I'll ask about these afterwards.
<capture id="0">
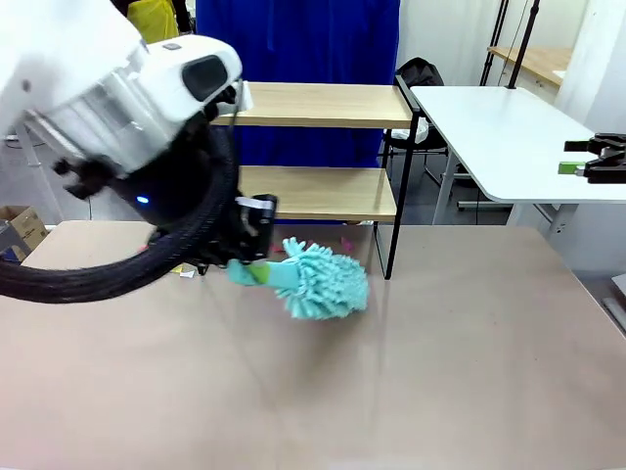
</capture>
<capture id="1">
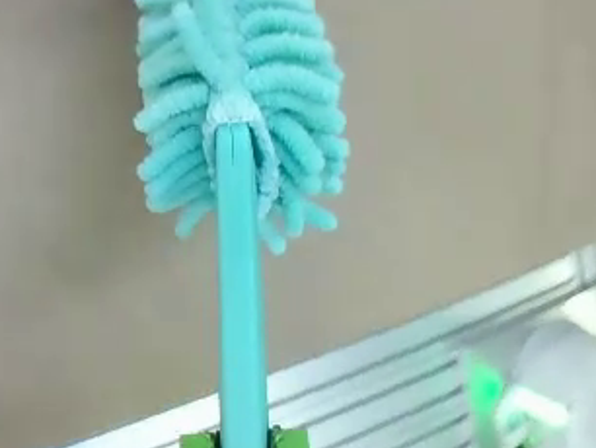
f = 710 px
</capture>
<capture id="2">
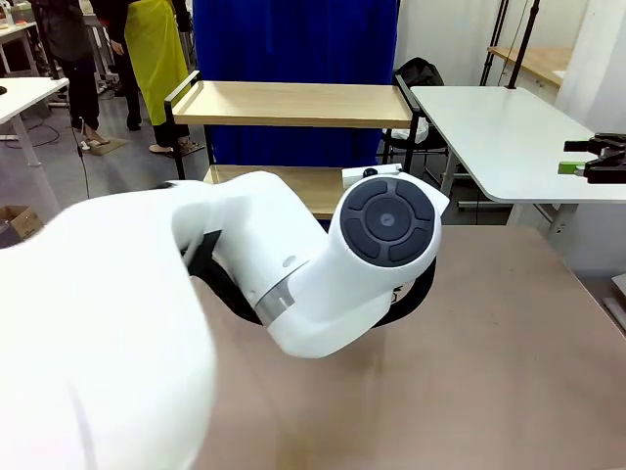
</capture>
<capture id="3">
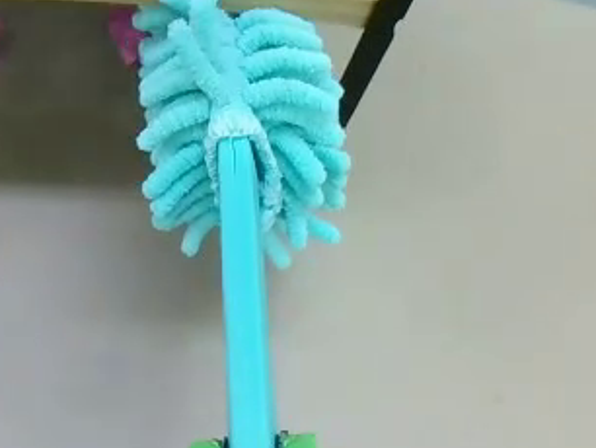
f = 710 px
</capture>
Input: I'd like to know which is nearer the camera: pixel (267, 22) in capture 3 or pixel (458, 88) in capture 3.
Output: pixel (267, 22) in capture 3
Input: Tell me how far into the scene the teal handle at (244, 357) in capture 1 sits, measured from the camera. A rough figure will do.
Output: about 16 cm
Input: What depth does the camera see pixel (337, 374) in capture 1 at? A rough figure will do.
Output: about 64 cm
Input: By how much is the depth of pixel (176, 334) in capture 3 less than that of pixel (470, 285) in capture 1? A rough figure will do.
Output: 21 cm
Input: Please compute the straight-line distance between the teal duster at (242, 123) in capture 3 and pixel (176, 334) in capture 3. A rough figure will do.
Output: about 16 cm
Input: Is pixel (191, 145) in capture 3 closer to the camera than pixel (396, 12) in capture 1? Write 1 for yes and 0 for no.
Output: 1
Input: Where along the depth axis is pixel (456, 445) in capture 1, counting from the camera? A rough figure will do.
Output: about 70 cm
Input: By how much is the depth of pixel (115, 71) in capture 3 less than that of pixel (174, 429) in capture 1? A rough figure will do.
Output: 19 cm
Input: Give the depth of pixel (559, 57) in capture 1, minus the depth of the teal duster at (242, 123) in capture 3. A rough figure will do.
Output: 38 cm
